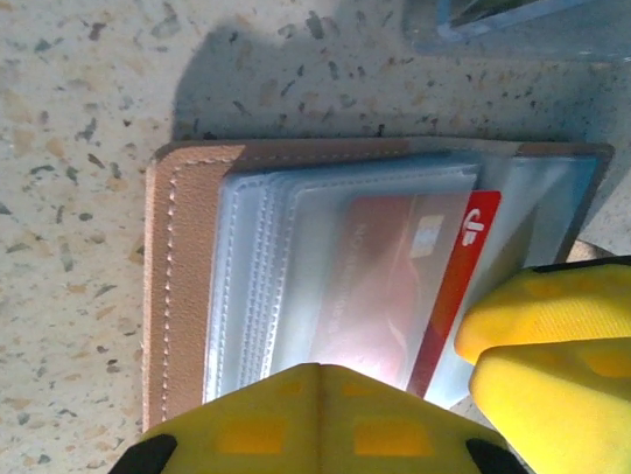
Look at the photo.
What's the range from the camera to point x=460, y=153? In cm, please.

11.4 cm.

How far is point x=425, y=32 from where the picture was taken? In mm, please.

96 mm.

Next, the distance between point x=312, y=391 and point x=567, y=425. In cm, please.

6.4 cm.

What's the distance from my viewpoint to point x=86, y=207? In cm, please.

7.3 cm.

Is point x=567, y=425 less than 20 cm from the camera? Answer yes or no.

Yes.

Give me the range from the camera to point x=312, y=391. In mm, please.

77 mm.

